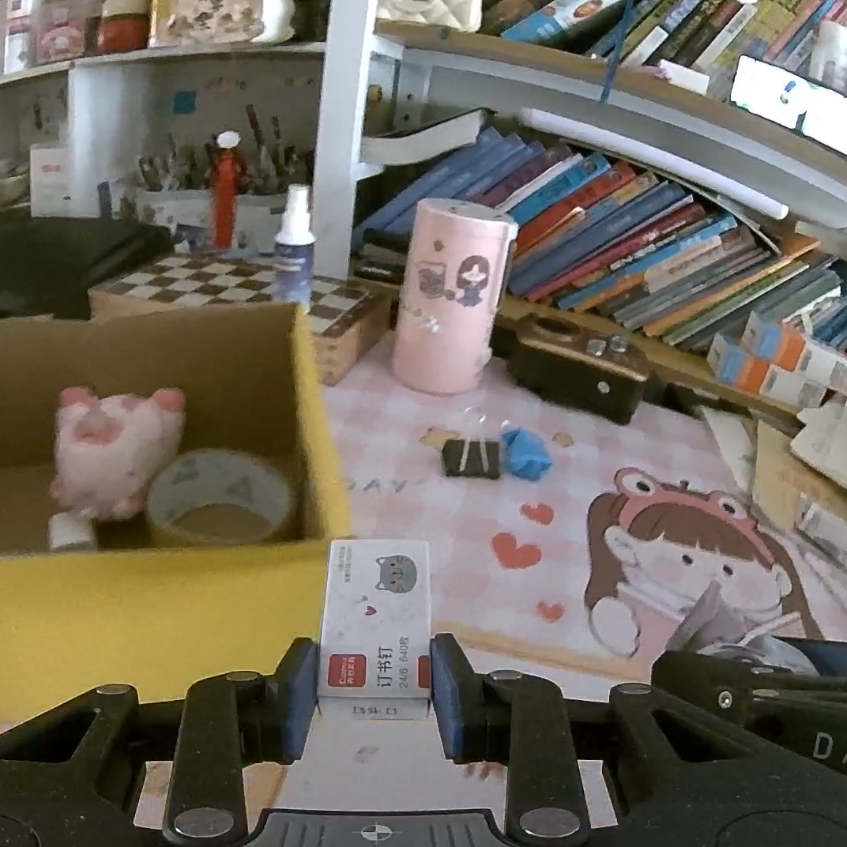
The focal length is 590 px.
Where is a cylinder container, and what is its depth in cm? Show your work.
Position in the image: (453, 295)
Edge pixels: (401, 289), (498, 308)
Apparent size = sqrt((498 - 401)^2 + (308 - 289)^2) = 99 px
True size ≈ 8.4 cm
Distance from the camera = focal length * true size / apparent size = 590 * 8.4 / 99 = 50.1 cm
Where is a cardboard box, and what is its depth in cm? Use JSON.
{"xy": [62, 595], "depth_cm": 18.1}
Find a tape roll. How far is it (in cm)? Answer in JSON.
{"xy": [220, 496], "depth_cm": 36.3}
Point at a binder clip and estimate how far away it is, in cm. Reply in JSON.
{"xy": [470, 458], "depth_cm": 42.5}
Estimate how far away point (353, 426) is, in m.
0.461
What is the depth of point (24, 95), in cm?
78.4
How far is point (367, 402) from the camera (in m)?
0.493
